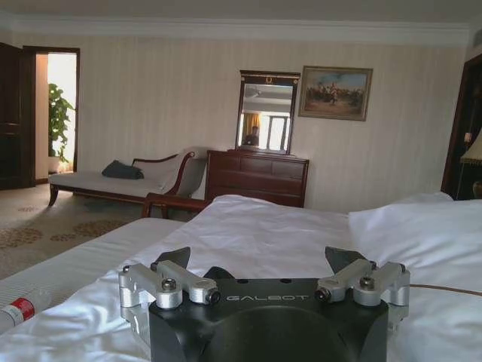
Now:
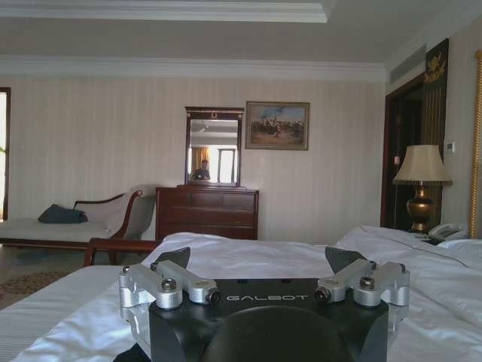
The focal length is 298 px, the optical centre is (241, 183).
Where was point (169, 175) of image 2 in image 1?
[221, 139]
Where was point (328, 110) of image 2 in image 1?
[393, 78]
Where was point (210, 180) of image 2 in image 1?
[259, 146]
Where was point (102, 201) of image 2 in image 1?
[157, 160]
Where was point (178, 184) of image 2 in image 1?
[228, 148]
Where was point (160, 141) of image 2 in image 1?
[213, 105]
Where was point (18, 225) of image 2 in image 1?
[85, 177]
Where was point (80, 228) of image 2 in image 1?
[137, 184]
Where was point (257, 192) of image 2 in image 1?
[307, 162]
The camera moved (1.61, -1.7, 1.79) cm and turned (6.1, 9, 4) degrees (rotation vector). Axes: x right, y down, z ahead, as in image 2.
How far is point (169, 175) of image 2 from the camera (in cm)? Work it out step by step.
In image 1: (221, 139)
Lens distortion: small
With the camera's turn undone = (221, 139) rotated by (-6.1, -9, -4) degrees = (172, 174)
Disparity in x = 172 - 169 = 3 px, too small to triangulate
Depth ≈ 367.9 cm
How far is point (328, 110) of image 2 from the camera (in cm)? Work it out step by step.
In image 1: (393, 78)
Lens distortion: small
With the camera's turn undone = (393, 78) rotated by (-6.1, -9, -4) degrees = (329, 110)
Disparity in x = 329 - 328 = 1 px, too small to triangulate
Depth ≈ 361.6 cm
